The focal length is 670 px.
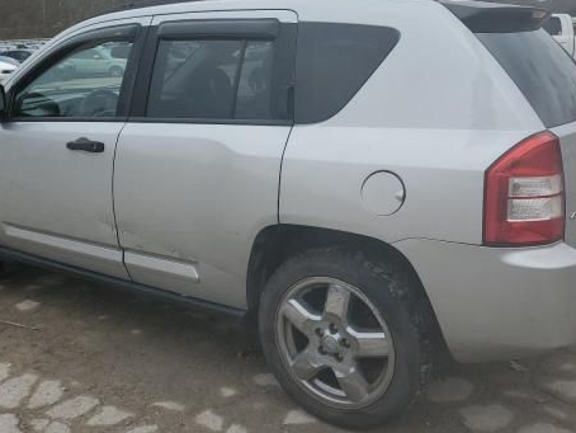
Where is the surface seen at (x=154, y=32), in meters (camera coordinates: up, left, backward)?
(0.86, 0.63, -3.09)

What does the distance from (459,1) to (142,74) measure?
4.75ft

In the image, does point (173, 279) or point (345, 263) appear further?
point (173, 279)

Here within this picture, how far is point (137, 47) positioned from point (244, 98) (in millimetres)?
691

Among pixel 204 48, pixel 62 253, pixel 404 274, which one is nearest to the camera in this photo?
pixel 404 274

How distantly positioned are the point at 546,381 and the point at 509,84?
1444 millimetres

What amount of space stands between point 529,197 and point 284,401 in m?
1.36

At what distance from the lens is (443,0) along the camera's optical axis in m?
2.55

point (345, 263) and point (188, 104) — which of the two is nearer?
point (345, 263)

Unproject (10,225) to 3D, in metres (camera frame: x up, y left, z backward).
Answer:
(-0.05, 1.57, -3.74)

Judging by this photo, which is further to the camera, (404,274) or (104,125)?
(104,125)

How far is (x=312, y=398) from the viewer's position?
2732 mm

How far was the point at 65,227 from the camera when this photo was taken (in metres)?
3.43

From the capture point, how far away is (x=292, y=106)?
2637mm

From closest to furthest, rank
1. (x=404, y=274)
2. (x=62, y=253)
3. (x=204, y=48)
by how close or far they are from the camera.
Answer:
(x=404, y=274)
(x=204, y=48)
(x=62, y=253)

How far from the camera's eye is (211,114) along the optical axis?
2870 mm

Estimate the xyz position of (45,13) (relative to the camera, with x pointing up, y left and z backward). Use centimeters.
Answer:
(2225, 2664, -7186)

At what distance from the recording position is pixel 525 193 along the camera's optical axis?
87.8 inches

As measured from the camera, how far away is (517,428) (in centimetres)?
271

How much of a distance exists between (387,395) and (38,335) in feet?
6.53

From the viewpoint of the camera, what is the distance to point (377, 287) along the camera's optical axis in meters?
2.45

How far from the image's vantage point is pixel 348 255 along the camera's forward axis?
253 centimetres

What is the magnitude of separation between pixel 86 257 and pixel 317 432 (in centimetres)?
150
